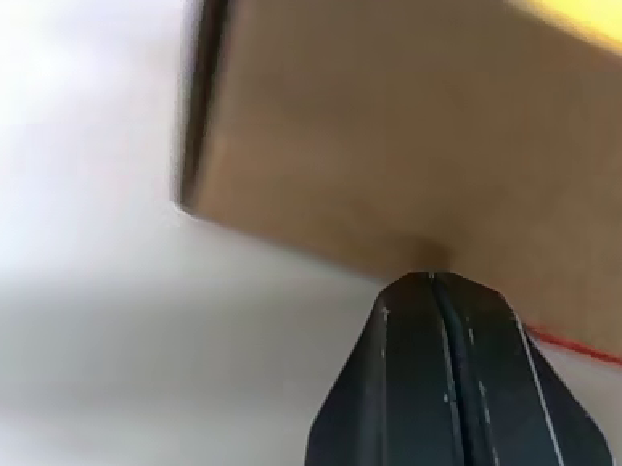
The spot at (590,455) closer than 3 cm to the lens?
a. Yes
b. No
b

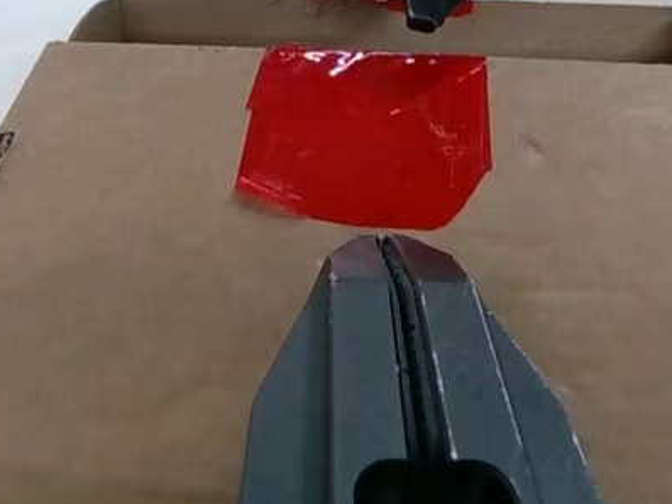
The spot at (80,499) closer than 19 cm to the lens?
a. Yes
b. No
a

